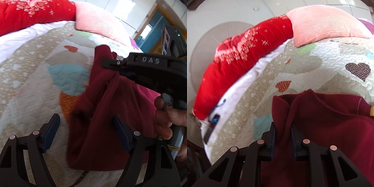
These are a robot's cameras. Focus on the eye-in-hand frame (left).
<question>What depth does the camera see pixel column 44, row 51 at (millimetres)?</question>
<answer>185</answer>
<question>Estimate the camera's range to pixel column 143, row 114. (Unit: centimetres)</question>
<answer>17</answer>
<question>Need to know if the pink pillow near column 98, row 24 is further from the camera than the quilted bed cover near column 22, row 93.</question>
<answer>yes</answer>
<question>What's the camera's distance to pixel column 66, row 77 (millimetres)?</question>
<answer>170</answer>
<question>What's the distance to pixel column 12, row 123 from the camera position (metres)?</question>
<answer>0.08</answer>
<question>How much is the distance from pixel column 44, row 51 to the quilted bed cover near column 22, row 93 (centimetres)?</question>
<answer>14</answer>
